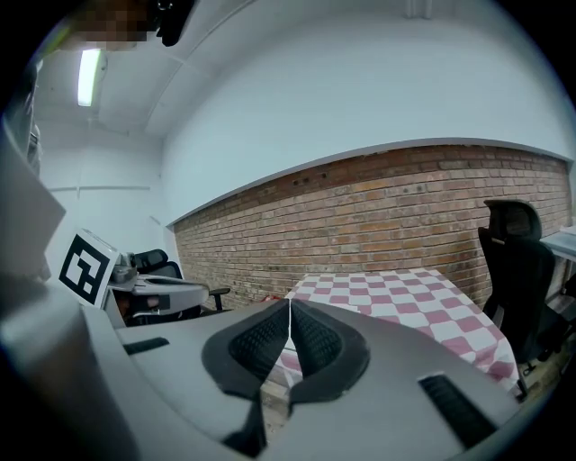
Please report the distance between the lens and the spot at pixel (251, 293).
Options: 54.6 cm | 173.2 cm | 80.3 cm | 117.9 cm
117.9 cm
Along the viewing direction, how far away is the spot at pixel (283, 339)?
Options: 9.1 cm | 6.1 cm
9.1 cm
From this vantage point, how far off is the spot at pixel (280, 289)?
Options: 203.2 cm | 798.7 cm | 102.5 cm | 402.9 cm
102.5 cm
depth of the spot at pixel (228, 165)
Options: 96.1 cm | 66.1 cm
96.1 cm
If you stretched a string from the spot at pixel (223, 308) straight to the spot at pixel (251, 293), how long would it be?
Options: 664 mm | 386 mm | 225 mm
664 mm
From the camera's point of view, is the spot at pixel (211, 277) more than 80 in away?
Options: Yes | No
No
